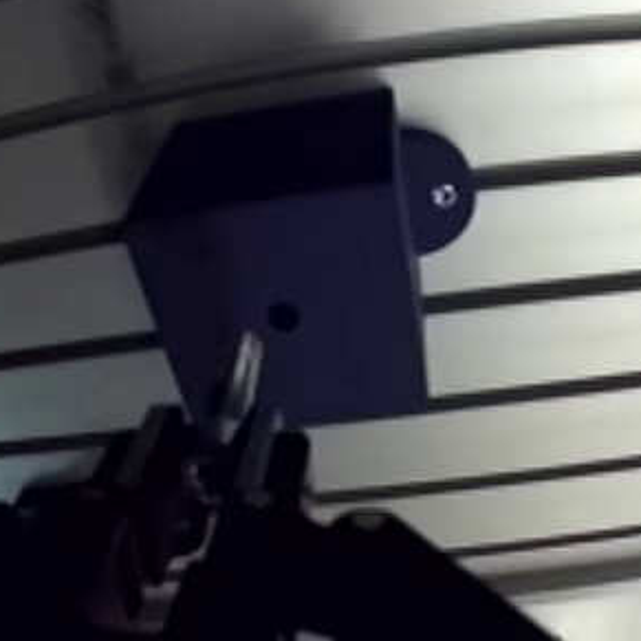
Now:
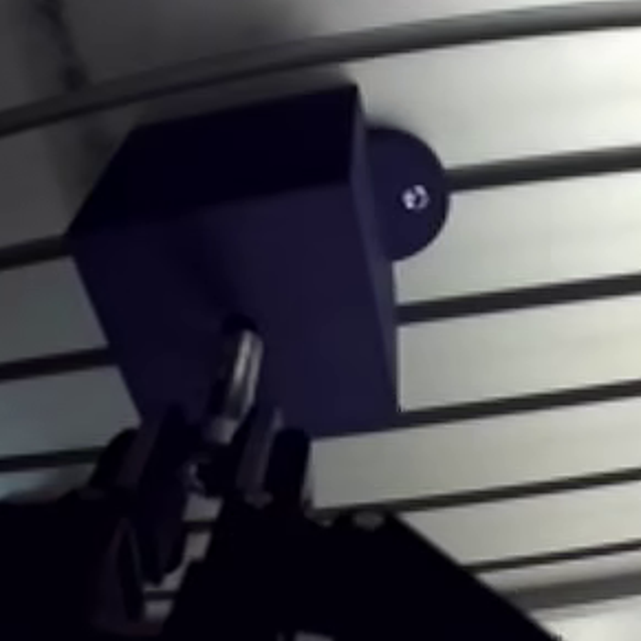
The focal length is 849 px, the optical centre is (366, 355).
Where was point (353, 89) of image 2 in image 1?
[387, 92]
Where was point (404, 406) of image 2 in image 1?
[431, 392]
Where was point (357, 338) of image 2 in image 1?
[390, 327]
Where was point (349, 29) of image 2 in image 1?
[384, 35]
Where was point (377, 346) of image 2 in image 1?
[411, 335]
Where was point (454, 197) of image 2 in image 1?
[480, 195]
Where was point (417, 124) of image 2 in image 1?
[446, 125]
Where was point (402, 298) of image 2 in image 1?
[427, 290]
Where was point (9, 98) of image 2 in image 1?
[55, 92]
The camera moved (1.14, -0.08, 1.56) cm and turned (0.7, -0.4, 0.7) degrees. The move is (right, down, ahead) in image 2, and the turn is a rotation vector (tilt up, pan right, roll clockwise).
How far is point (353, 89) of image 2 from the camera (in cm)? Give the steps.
Same point in image 1: (387, 92)
Lens distortion: too large to triangulate
Estimated depth ≈ 24.6 cm
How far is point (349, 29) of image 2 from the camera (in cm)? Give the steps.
Same point in image 1: (384, 35)
Lens distortion: too large to triangulate
Estimated depth ≈ 23.9 cm
